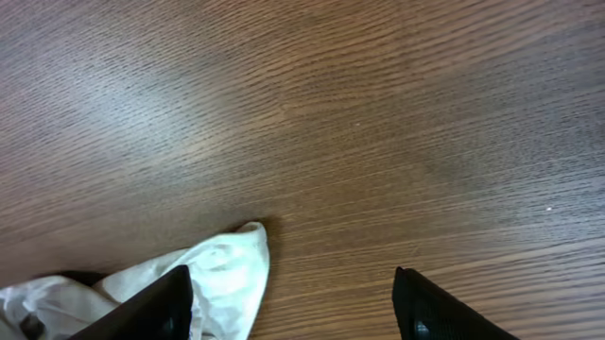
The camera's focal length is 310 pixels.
Where is the white garment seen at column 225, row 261 left-right relative to the gripper fingers, and how far?
1) 0.05 m left 2) 0.05 m right
1)

Advance the TCP 0.057 m along its approach direction: would it remain short of the white garment?
1) Yes 2) No
1)

